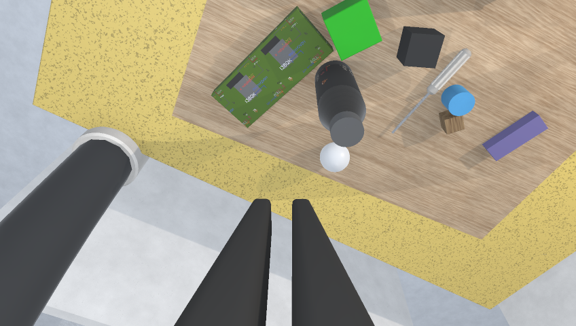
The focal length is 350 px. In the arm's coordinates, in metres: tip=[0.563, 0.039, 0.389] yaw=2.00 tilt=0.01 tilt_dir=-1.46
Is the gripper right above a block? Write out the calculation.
Block: at (351, 27)
Going straight down, the gripper lands at: (293, 23)
Error right in the image ~ 0.059 m
Error up in the image ~ 0.002 m
Image right, in the arm's axes = (cos(yaw), sin(yaw)) = (cos(2.00), sin(2.00)) = (-0.416, 0.909)
Image up, in the arm's axes = (-sin(yaw), cos(yaw)) = (-0.909, -0.416)
Move = error right * image right + error up * image up = 0.059 * (-0.416, 0.909) + 0.002 * (-0.909, -0.416) = (-0.026, 0.053) m
New position = tip + move = (0.563, 0.039) + (-0.026, 0.053) = (0.537, 0.092) m
Distance to move = sqrt((-0.026)**2 + 0.053**2) = 0.059 m
Lined up (within 0.02 m)? 0.059 >= 0.02, so no
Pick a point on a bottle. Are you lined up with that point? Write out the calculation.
Bottle: at (339, 103)
Going straight down, the gripper lands at: (293, 23)
Error right in the image ~ 0.044 m
Error up in the image ~ -0.052 m
Image right, in the arm's axes = (cos(yaw), sin(yaw)) = (cos(2.00), sin(2.00)) = (-0.416, 0.909)
Image up, in the arm's axes = (-sin(yaw), cos(yaw)) = (-0.909, -0.416)
Move = error right * image right + error up * image up = 0.044 * (-0.416, 0.909) + (-0.052) * (-0.909, -0.416) = (0.029, 0.062) m
New position = tip + move = (0.563, 0.039) + (0.029, 0.062) = (0.592, 0.101) m
Distance to move = sqrt(0.029**2 + 0.062**2) = 0.068 m
Lined up (within 0.02 m)? 0.068 >= 0.02, so no
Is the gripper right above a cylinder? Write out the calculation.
Cylinder: at (458, 100)
Going straight down, the gripper lands at: (293, 23)
Error right in the image ~ 0.196 m
Error up in the image ~ -0.083 m
Image right, in the arm's axes = (cos(yaw), sin(yaw)) = (cos(2.00), sin(2.00)) = (-0.416, 0.909)
Image up, in the arm's axes = (-sin(yaw), cos(yaw)) = (-0.909, -0.416)
Move = error right * image right + error up * image up = 0.196 * (-0.416, 0.909) + (-0.083) * (-0.909, -0.416) = (-0.006, 0.213) m
New position = tip + move = (0.563, 0.039) + (-0.006, 0.213) = (0.557, 0.252) m
Distance to move = sqrt((-0.006)**2 + 0.213**2) = 0.213 m
Lined up (within 0.02 m)? 0.213 >= 0.02, so no
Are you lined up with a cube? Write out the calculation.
Cube: at (420, 47)
Going straight down, the gripper lands at: (293, 23)
Error right in the image ~ 0.136 m
Error up in the image ~ -0.020 m
Image right, in the arm's axes = (cos(yaw), sin(yaw)) = (cos(2.00), sin(2.00)) = (-0.416, 0.909)
Image up, in the arm's axes = (-sin(yaw), cos(yaw)) = (-0.909, -0.416)
Move = error right * image right + error up * image up = 0.136 * (-0.416, 0.909) + (-0.020) * (-0.909, -0.416) = (-0.038, 0.132) m
New position = tip + move = (0.563, 0.039) + (-0.038, 0.132) = (0.525, 0.171) m
Distance to move = sqrt((-0.038)**2 + 0.132**2) = 0.137 m
Lined up (within 0.02 m)? 0.137 >= 0.02, so no
